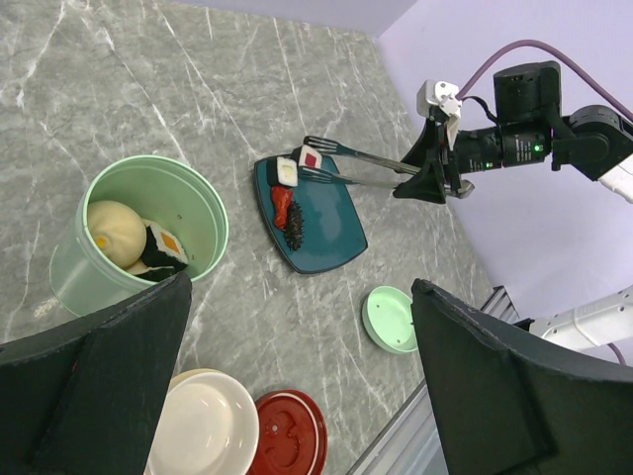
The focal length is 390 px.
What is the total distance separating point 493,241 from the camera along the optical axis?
95.4 cm

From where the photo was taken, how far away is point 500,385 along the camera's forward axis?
0.078m

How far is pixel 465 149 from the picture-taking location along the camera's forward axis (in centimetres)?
50.3

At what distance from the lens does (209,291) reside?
1.504 ft

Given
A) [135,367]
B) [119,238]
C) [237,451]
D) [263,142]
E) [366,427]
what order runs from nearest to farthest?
[135,367] < [119,238] < [237,451] < [366,427] < [263,142]

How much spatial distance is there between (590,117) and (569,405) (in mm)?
508

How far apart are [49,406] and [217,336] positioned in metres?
0.387

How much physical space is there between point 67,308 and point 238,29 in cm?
51.4

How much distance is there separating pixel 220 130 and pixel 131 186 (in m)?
0.248

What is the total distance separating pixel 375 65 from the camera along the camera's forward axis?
3.001ft

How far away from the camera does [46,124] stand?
1.315 feet

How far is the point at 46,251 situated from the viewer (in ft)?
1.193

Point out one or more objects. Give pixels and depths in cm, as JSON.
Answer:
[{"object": "beige ball", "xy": [111, 220], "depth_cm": 30.8}]

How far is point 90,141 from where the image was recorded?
425mm

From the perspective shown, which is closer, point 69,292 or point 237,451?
point 69,292

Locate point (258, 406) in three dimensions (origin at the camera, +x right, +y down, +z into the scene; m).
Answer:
(-0.064, 0.188, 0.437)

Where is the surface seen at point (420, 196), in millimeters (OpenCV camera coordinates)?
(156, -64, 570)

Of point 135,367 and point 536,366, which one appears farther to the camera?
point 135,367
